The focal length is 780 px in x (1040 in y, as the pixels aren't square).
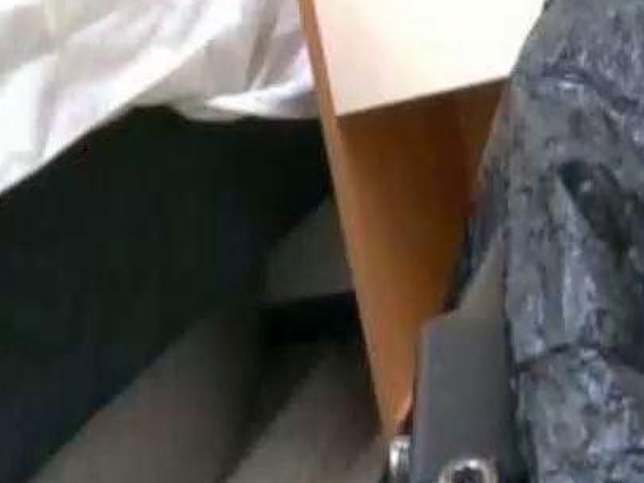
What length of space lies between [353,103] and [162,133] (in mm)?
144

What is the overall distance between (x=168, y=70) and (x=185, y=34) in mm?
20

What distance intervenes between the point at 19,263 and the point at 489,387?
415mm

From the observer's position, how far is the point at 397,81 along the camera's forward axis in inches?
23.70

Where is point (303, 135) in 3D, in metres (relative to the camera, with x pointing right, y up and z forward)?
(-0.014, 0.078, 0.794)

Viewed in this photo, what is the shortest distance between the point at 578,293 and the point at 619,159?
0.020m

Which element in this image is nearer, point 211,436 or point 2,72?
point 2,72

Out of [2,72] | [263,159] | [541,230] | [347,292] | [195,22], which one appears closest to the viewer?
[541,230]

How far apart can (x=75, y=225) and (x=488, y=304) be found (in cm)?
43.4

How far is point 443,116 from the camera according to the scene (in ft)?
2.799

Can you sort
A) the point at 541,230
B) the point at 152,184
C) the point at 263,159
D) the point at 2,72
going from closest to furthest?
the point at 541,230 < the point at 2,72 < the point at 152,184 < the point at 263,159

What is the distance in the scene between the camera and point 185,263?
625 mm

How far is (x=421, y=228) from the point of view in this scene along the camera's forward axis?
760 millimetres

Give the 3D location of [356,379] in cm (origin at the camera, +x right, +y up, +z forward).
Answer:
(4.6, -12.6, 94.3)

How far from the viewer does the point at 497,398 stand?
4.06 inches

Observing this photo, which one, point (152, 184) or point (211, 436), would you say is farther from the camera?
point (211, 436)

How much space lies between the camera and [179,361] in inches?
29.82

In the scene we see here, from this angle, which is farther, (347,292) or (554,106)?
(347,292)

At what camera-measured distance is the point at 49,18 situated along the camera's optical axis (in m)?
0.428

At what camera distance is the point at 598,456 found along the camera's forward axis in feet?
0.273

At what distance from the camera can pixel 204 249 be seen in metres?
0.648

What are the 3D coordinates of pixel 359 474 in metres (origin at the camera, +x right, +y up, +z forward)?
(0.041, -0.175, 0.769)
